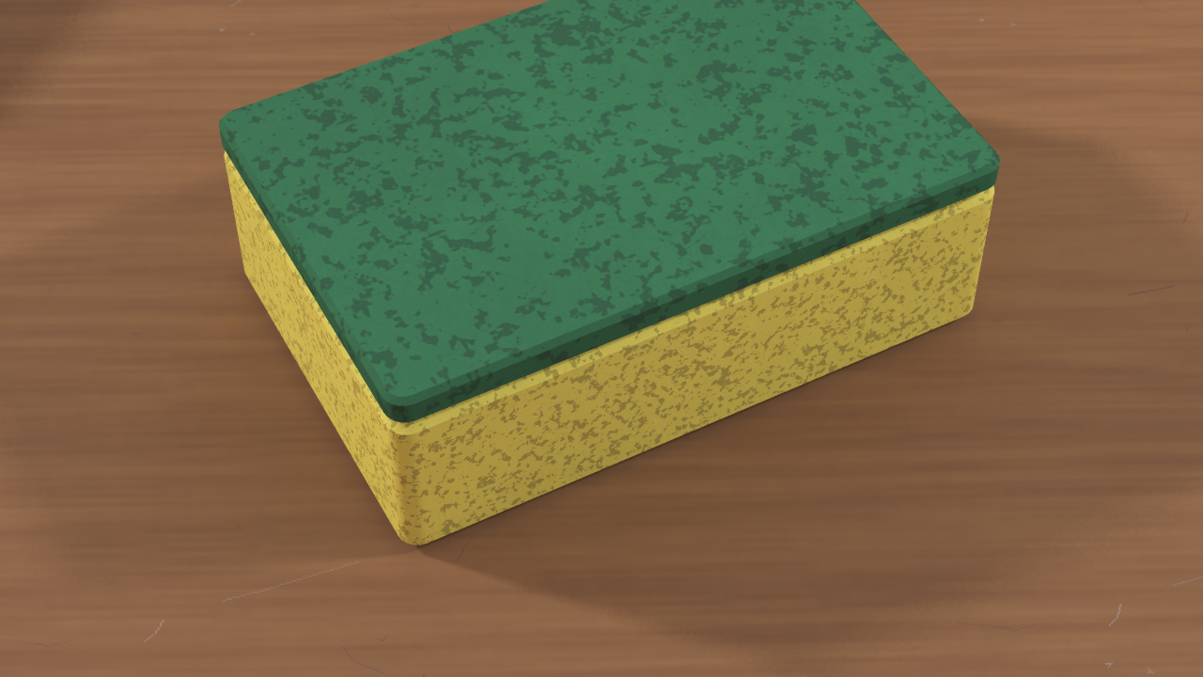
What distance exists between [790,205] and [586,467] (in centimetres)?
5.6

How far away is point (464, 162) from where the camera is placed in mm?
373

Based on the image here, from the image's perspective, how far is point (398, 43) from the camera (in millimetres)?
451

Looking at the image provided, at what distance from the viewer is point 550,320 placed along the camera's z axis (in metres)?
0.35

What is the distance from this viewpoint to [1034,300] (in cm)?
40.5

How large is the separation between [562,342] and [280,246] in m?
0.06

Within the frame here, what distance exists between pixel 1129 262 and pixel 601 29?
0.350 feet

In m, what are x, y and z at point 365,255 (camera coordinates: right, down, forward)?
(-0.038, -0.013, 0.359)

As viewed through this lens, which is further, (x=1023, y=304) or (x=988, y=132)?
(x=988, y=132)

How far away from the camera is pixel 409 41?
0.45 metres

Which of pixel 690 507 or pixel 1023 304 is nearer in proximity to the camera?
pixel 690 507

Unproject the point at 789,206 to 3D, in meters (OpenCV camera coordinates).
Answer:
(0.031, -0.022, 0.366)

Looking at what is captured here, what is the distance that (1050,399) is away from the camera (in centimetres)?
39.0

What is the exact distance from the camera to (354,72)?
388 millimetres

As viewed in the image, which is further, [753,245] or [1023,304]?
[1023,304]

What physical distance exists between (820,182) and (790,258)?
1.6cm

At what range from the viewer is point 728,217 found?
365mm

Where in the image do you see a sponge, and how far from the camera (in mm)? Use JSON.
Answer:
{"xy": [599, 233], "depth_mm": 362}
